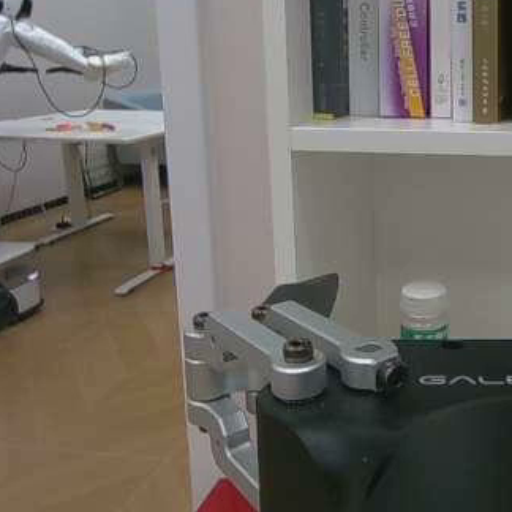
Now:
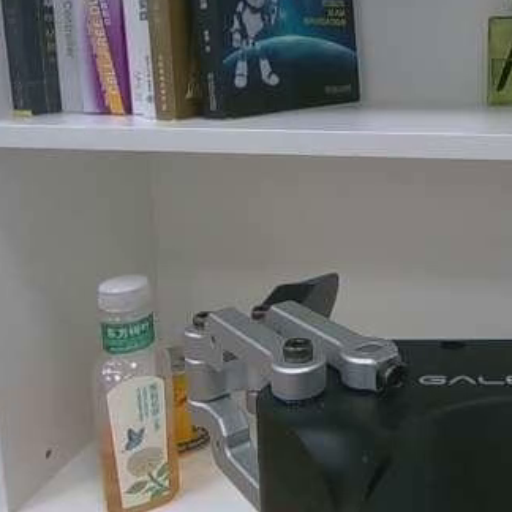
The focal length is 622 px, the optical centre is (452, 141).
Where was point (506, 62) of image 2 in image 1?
out of view
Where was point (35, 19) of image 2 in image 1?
[338, 22]
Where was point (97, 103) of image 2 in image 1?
[395, 106]
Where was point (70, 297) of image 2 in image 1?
hidden
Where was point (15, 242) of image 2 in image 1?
[313, 246]
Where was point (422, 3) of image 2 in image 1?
out of view
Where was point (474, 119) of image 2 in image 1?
out of view
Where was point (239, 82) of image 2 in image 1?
out of view
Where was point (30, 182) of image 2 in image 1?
[320, 185]
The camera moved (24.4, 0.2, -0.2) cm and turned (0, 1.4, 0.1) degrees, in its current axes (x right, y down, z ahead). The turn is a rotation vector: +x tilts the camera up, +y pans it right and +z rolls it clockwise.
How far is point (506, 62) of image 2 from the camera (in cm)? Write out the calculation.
In image 1: out of view, so can't triangulate
Depth ~ 61.9 cm
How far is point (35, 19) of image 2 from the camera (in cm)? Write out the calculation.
In image 1: (338, 22)
Lens distortion: small
Without the rotation = (338, 22) rotated by (0, -1.4, -0.1) degrees = (322, 22)
Disparity in x = 322 - 35 = 287 px
Pixels from centre = 322 - 452 = -130 px
Depth = (focal length * move right - pixels from centre * move ahead) / disparity = (622 * 24.4 - (-130) * (-0.2)) / 287 = (15176.8 - 26) / 287 = 15150.8 / 287 = 52.8 cm
